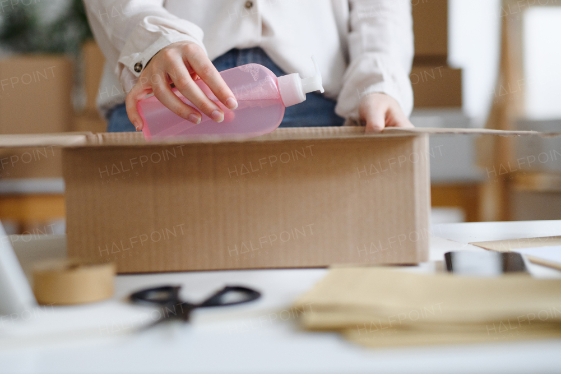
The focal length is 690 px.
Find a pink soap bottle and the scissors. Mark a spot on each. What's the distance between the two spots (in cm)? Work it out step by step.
Pink soap bottle: pixel (249, 111), depth ≈ 69.7 cm
Scissors: pixel (184, 307), depth ≈ 52.8 cm
Gap in the image plane ≈ 16.5 cm
Depth gap = 69.7 - 52.8 = 16.9 cm
Straight-line distance = sqrt(gap in the image plane^2 + depth gap^2) = sqrt(16.5^2 + 16.9^2) = 23.6 cm
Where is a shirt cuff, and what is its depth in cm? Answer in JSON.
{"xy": [144, 56], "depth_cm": 76.3}
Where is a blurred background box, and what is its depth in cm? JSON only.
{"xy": [430, 6], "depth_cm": 155.7}
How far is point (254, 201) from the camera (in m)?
0.661
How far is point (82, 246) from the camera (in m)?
0.662
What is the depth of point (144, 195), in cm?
66.1
